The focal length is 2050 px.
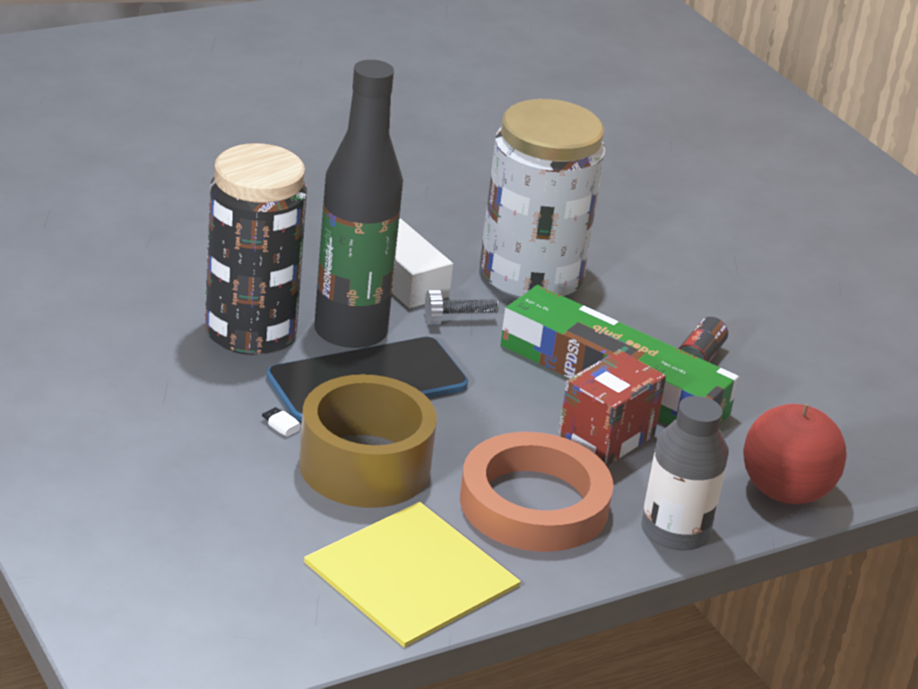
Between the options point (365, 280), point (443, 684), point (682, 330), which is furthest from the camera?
point (443, 684)

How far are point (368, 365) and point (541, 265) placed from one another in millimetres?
185

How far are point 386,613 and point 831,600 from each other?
97.7cm

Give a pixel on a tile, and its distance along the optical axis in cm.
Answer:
(411,573), 140.0 cm

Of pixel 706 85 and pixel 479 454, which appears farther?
pixel 706 85

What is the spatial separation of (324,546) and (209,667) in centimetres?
14.5

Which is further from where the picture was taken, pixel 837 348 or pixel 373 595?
pixel 837 348

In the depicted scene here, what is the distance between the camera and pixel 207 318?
63.11 inches

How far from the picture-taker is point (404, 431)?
1.516m

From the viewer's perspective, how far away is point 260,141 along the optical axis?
189.0cm

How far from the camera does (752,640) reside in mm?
2377

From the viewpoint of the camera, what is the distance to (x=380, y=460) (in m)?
1.439

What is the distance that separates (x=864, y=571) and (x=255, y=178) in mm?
935

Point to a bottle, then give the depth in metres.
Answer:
[360, 219], 1.560 metres

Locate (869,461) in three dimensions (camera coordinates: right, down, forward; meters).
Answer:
(0.314, 0.090, 1.571)

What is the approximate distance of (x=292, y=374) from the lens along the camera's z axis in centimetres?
157.3

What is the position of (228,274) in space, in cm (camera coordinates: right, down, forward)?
(-17.6, -5.3, 156.1)

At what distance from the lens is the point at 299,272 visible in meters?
1.588

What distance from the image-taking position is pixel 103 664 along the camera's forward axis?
4.275 ft
